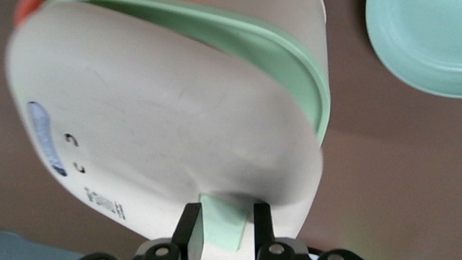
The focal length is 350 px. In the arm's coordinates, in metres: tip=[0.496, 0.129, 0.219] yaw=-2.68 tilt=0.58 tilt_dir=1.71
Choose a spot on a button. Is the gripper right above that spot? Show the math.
Button: at (226, 217)
Spot straight below the gripper: (231, 208)
Error right in the image ≈ -0.002 m
Error up in the image ≈ -0.007 m
Image right, in the arm's axes = (cos(yaw), sin(yaw)) = (cos(-2.68), sin(-2.68)) = (-0.895, -0.445)
Image up, in the arm's axes = (-sin(yaw), cos(yaw)) = (0.445, -0.895)
Move = error right × image right + error up × image up = -0.002 × (-0.895, -0.445) + (-0.007) × (0.445, -0.895) = (-0.001, 0.007) m
Goal = tip + move = (0.496, 0.129) + (-0.001, 0.007) = (0.495, 0.136) m
Distance to move = √((-0.001)² + 0.007²) = 0.007 m
Lined up (within 0.02 m)? 0.007 < 0.02, so yes
